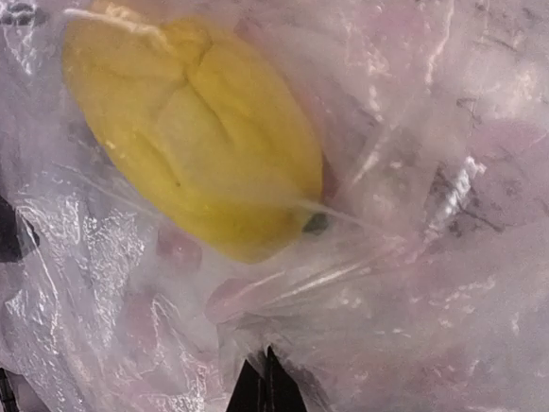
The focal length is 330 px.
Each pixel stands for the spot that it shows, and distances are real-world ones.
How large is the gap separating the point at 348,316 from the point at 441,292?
0.026m

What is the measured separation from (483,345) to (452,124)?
2.15 inches

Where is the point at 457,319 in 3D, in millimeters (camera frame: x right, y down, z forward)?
(45, 28, 68)

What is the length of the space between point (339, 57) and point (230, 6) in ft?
0.165

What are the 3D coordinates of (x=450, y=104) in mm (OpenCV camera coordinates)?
(42, -24, 68)

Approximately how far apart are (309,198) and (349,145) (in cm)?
1.7

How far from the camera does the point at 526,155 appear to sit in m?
0.059

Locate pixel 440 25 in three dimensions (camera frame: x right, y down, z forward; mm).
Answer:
(43, -45, 67)

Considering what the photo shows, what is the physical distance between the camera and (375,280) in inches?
3.13

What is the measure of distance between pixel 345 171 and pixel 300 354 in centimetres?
5.4

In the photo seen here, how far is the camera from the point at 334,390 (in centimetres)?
8.5

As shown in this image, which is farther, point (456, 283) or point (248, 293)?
point (248, 293)

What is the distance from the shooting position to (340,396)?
84mm

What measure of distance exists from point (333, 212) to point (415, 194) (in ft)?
0.072

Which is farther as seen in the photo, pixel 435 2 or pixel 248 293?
pixel 248 293

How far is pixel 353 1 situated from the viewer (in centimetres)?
7.8

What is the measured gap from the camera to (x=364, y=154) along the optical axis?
0.081 m

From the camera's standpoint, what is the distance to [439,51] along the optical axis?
0.068 m

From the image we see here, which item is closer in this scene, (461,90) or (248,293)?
(461,90)

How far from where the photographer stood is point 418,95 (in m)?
0.072

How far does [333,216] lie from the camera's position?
85 mm
